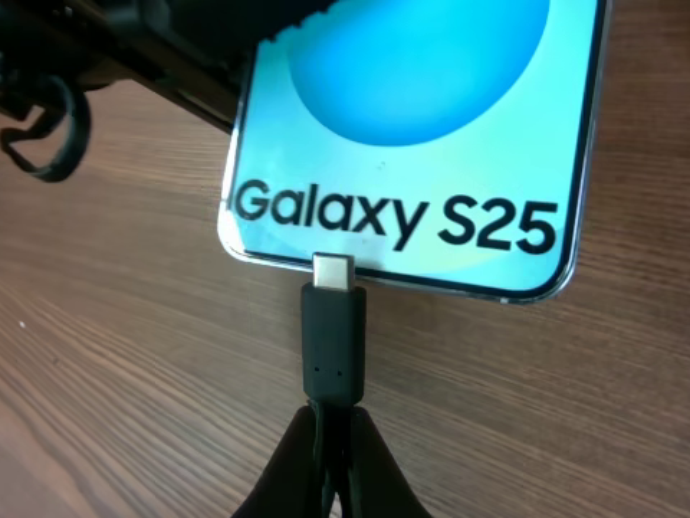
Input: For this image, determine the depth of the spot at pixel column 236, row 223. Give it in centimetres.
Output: The camera is 10.0 cm from the spot at pixel column 236, row 223.
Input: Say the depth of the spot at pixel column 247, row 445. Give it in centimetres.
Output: 28.5 cm from the camera.
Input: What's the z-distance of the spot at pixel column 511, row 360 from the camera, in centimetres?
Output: The depth is 21.5 cm.
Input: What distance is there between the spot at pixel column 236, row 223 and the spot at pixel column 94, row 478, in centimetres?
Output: They're about 35.6 cm apart.
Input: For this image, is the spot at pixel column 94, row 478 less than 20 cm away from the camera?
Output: no
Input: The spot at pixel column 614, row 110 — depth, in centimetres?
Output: Estimated at 20.2 cm.
